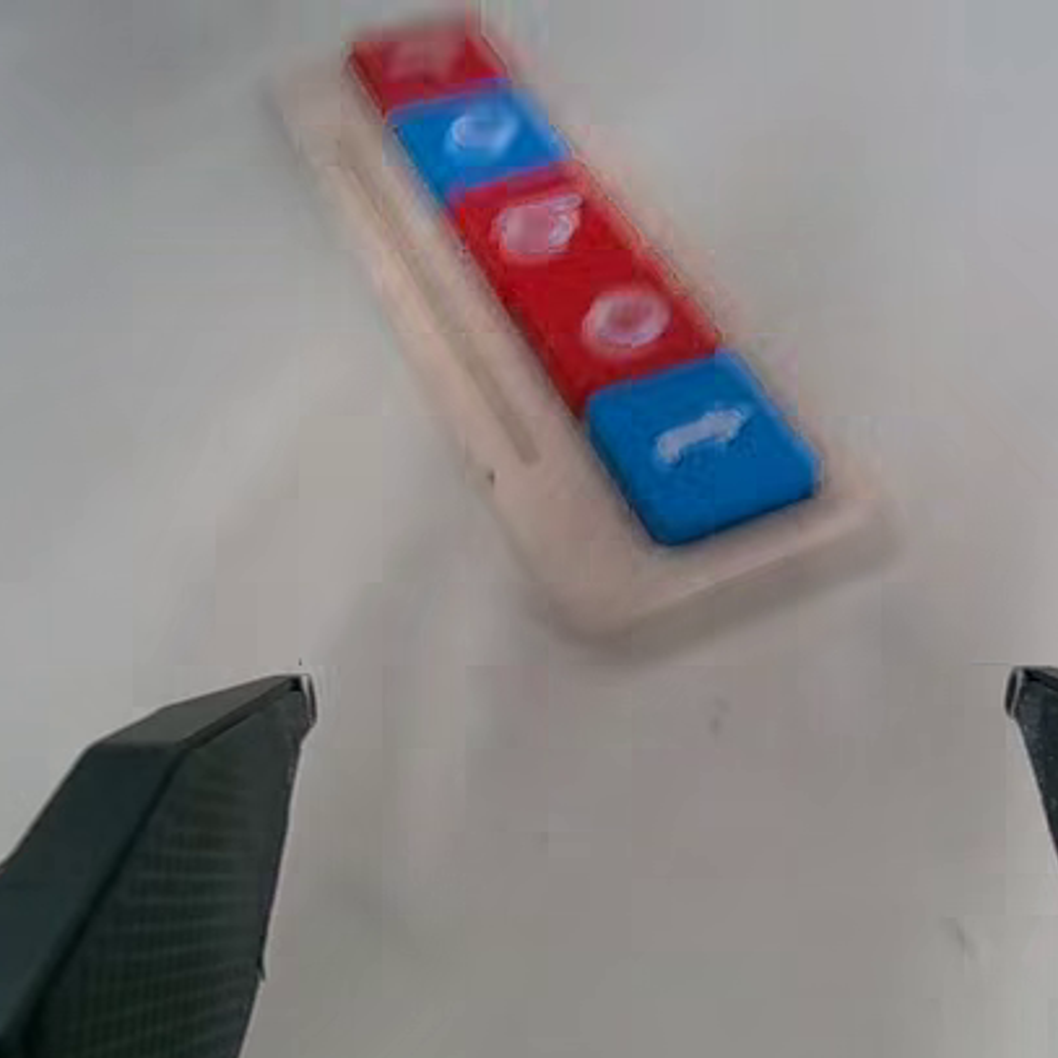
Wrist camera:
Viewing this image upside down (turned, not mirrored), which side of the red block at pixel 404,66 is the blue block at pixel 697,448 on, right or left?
Left.
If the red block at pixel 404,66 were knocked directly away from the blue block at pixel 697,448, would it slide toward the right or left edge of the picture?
Left.
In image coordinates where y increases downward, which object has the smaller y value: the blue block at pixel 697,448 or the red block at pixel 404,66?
The red block.
